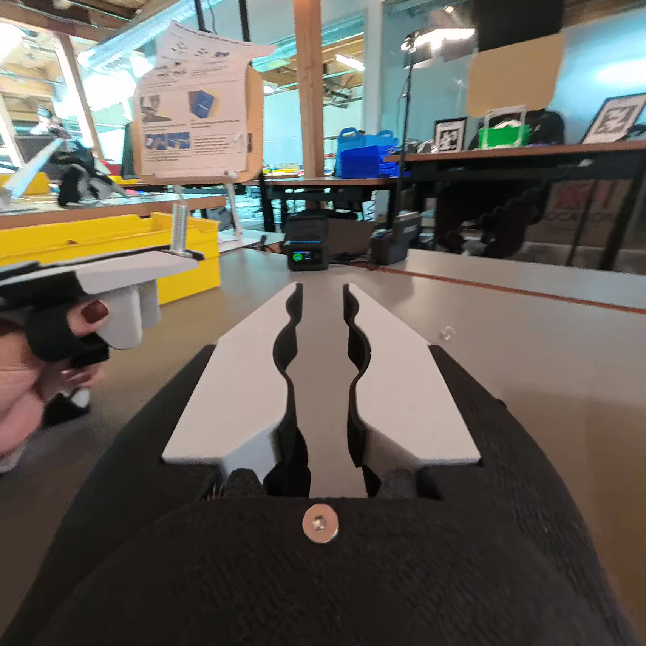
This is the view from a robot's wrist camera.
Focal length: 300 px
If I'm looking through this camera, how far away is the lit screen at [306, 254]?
approximately 538 millimeters
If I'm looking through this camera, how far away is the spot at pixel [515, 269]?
approximately 519 millimeters
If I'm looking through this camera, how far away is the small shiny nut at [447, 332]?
approximately 339 millimeters
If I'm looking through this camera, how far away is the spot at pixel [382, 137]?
approximately 2127 millimeters
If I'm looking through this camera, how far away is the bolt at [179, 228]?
approximately 198 millimeters
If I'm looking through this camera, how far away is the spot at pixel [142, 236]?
approximately 372 millimeters
